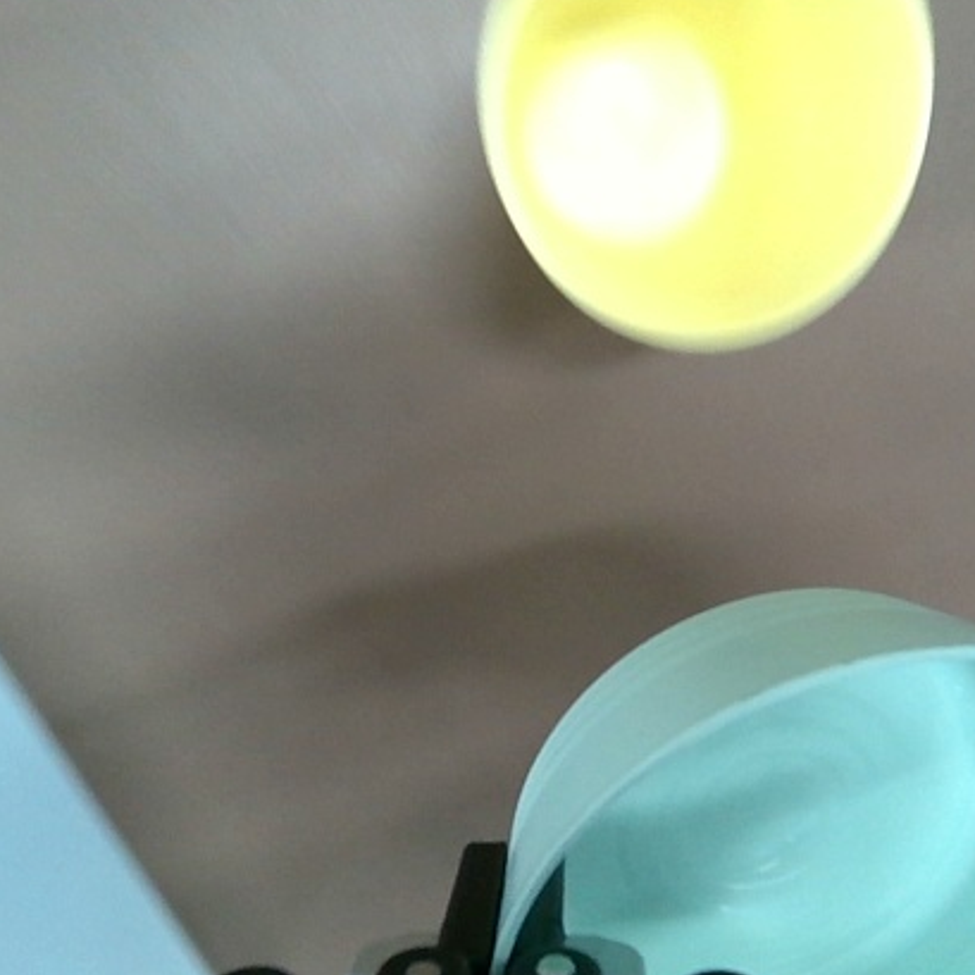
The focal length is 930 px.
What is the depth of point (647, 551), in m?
0.269
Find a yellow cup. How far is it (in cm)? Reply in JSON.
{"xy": [709, 129], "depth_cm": 22.1}
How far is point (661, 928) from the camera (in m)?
0.199
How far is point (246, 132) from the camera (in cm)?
21.0
